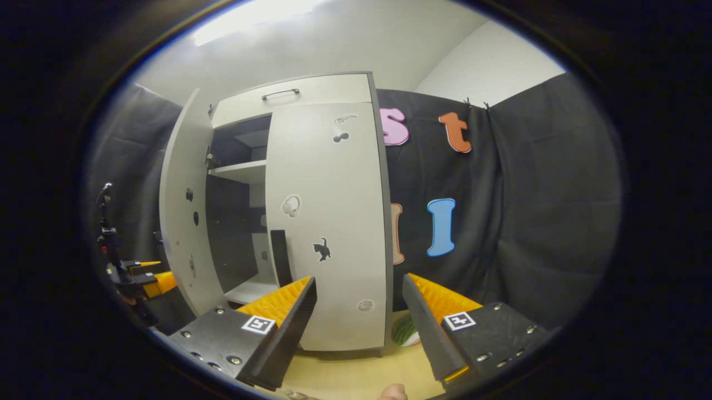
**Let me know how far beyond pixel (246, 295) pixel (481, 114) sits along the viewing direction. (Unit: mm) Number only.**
391

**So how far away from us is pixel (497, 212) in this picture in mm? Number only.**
726

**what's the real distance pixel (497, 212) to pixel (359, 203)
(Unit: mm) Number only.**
803

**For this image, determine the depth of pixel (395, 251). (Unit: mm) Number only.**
765

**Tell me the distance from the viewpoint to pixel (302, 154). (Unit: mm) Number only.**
390

